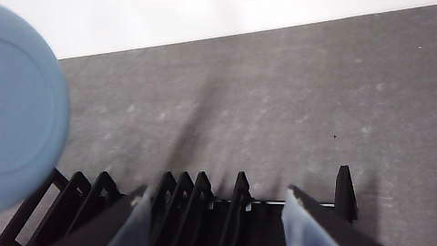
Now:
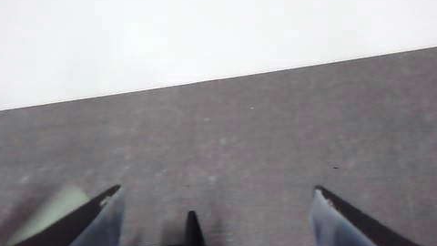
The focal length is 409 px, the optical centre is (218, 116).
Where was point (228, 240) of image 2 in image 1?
[387, 204]
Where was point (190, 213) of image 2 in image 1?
[342, 168]
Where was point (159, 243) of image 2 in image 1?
hidden
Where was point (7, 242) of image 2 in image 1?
[146, 176]
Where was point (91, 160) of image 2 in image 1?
[227, 101]
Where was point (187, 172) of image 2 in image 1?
[333, 121]
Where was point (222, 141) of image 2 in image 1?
[379, 87]
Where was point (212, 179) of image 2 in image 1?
[365, 131]
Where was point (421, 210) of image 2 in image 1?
out of view
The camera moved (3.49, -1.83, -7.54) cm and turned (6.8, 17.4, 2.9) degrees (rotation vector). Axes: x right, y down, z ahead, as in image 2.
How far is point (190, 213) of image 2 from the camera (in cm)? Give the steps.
Match in image 1: (342, 168)
Lens distortion: small
With the camera's turn undone = (342, 168) rotated by (-6.8, -17.4, -2.9) degrees = (219, 212)
Parallax in x = 219 − 190 = 29 px
Pixels from centre = 219 − 218 = 1 px
Depth = (focal length × move right − pixels from centre × move ahead) / parallax = (409 × 3.49 − 1 × (-7.54)) / 29 = (1427.41 − (-7.54)) / 29 = 1434.95 / 29 = 49.5 cm
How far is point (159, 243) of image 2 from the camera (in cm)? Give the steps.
Match in image 1: hidden, so can't triangulate
Depth by eye ≈ 56.3 cm
